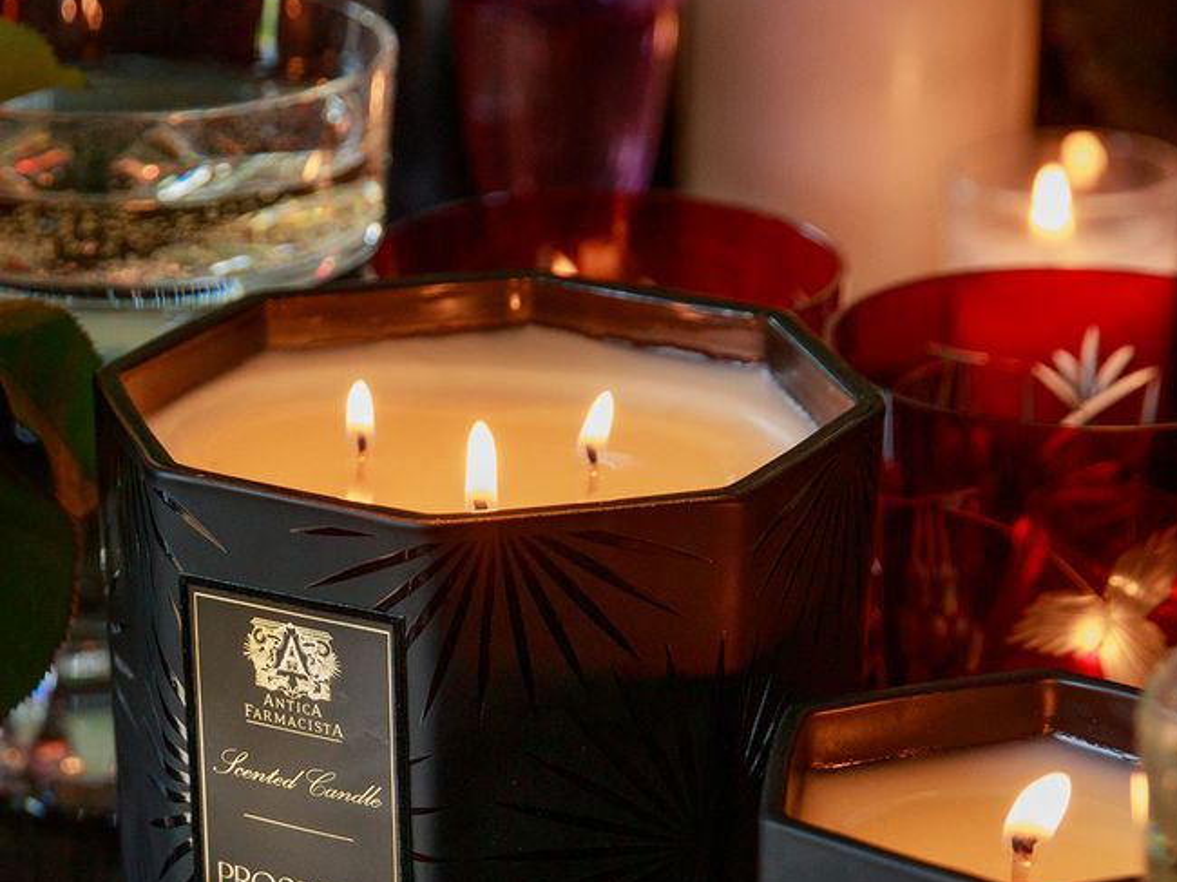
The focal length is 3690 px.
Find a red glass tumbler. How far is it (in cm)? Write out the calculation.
Pixel: (627, 245)
Edges: (388, 230), (841, 263)
Size in pixels = √((841 - 388)² + (263 - 230)²) = 454 px
True size ≈ 9.7 cm
Depth = focal length × true size / size in pixels = 3690 × 9.7 / 454 = 78.8 cm
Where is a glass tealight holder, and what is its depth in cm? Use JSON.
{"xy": [1071, 201], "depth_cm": 87.2}
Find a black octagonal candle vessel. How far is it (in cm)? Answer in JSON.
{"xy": [471, 718], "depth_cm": 59.4}
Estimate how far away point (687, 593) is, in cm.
59.1
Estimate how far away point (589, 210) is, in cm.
79.6
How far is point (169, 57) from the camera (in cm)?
81.3
